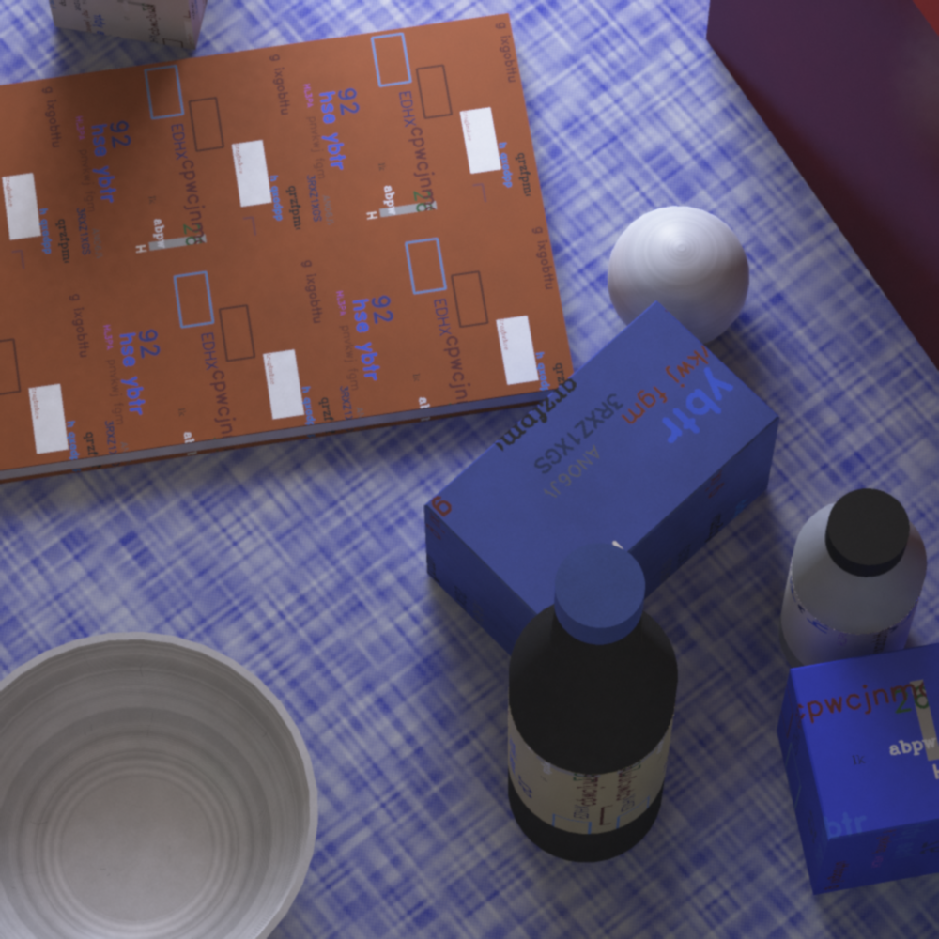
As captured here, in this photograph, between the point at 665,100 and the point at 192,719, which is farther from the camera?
the point at 665,100

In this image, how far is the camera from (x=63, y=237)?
5.221 feet

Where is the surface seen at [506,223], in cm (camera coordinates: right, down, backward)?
(1.5, -9.9, -159.2)

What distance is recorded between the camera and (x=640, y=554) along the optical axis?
1489 millimetres

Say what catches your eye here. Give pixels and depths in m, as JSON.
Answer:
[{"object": "bottle", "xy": [591, 711], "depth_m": 1.362}, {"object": "ball", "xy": [680, 269], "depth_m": 1.539}]

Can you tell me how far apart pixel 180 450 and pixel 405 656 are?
0.124 meters

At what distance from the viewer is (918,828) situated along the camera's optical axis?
1.441 meters

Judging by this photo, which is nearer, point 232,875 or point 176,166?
point 232,875

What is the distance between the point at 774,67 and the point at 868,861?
0.326m

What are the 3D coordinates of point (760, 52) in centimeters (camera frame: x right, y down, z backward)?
(11.7, -16.8, -158.2)

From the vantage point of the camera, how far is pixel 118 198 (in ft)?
5.241

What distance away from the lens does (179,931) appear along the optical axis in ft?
4.903

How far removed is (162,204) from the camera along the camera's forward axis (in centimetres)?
159.6

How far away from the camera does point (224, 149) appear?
5.267 ft

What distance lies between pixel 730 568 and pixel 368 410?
0.513 feet

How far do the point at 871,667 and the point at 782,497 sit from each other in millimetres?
126

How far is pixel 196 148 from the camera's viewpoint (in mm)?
1606

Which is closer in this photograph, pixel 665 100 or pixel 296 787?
pixel 296 787
